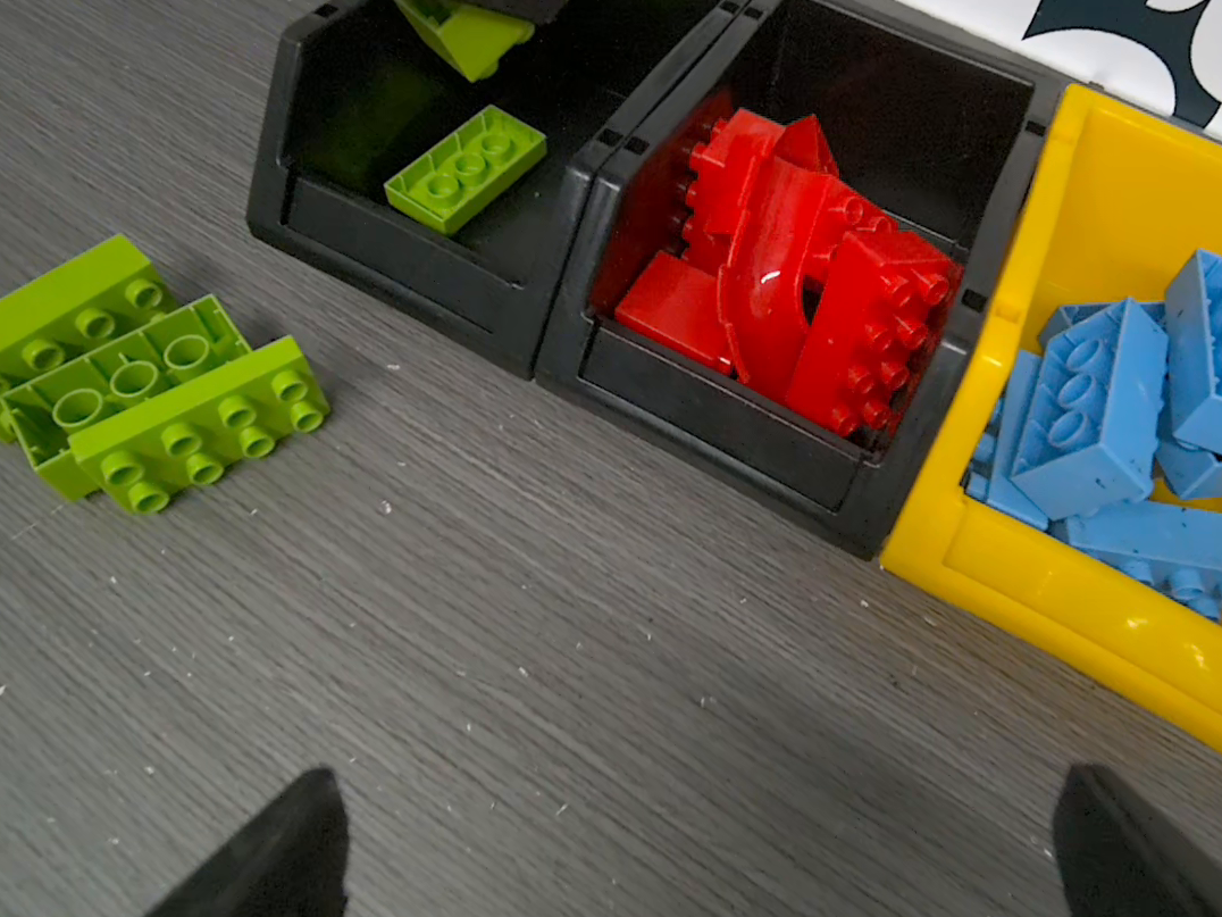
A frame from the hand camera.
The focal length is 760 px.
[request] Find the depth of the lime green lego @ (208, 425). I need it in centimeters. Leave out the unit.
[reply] 23.5
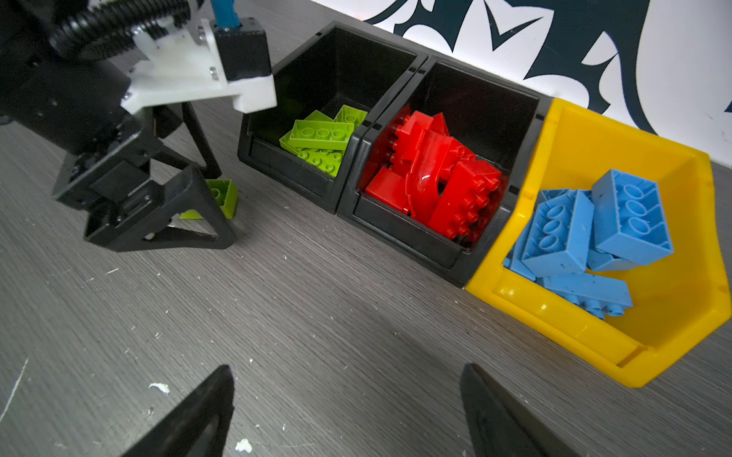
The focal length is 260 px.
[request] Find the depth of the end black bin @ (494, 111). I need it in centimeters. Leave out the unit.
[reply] 25.9
